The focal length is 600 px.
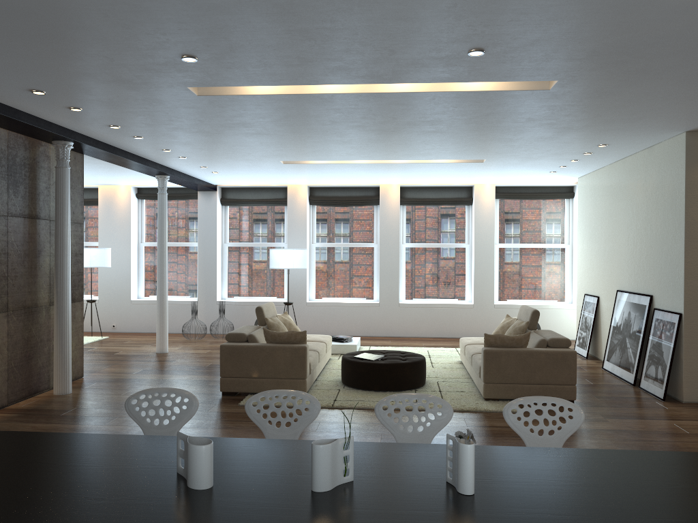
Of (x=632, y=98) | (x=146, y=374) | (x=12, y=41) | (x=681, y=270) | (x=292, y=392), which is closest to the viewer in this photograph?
(x=292, y=392)

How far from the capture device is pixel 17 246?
21.3ft

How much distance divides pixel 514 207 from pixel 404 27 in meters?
8.92

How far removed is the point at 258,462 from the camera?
2554 millimetres

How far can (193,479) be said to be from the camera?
2.26 meters

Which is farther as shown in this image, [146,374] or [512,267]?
[512,267]

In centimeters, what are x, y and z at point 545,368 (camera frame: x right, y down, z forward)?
(214, 116, 657)

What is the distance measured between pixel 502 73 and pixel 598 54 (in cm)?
70

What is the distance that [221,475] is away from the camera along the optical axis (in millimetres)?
2403

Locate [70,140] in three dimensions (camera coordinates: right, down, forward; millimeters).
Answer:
(-3150, -1369, 6838)

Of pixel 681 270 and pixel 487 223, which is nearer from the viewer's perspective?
pixel 681 270

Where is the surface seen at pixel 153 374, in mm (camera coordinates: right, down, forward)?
(-2605, 1514, 8064)

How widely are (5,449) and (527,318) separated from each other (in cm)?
626

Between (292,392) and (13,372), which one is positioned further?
(13,372)

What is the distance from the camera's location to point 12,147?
640 cm

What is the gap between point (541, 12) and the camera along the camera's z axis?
3433 millimetres

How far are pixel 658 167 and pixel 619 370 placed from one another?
2678 mm

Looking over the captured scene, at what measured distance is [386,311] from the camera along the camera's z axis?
39.1ft

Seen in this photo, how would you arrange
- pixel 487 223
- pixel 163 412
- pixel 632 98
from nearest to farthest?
pixel 632 98 → pixel 163 412 → pixel 487 223

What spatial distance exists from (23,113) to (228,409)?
3569 mm

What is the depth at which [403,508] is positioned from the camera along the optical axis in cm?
210

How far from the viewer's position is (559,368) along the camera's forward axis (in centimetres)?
656

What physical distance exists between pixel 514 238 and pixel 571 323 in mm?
1969
